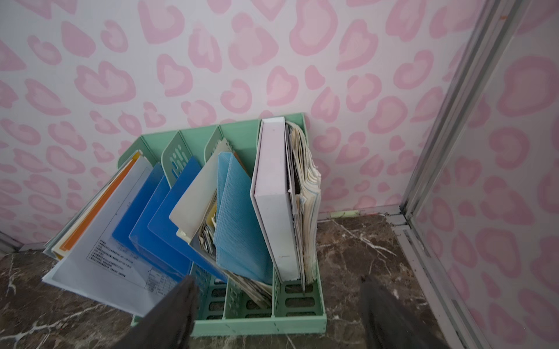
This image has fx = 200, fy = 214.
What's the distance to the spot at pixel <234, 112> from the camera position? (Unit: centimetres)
36.8 cm.
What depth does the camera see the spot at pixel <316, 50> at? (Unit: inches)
12.1 in.
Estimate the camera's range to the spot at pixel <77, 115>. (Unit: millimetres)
370 mm.
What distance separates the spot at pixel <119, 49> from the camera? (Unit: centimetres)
30.5 cm.
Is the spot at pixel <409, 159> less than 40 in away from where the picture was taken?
Yes.
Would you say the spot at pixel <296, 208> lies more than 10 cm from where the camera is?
Yes.
